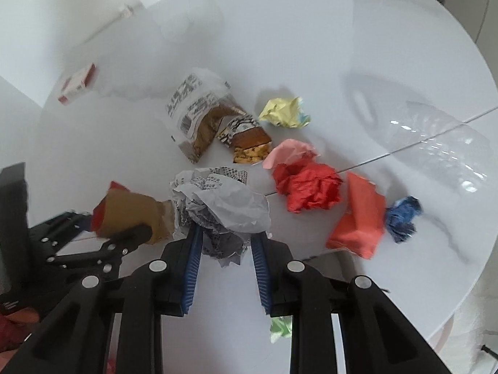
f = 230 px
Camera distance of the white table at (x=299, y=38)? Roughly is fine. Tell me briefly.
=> About 30 centimeters from the camera.
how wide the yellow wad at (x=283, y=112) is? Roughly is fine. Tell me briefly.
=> Just about 3 centimeters.
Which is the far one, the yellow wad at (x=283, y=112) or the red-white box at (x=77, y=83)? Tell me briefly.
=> The red-white box is further.
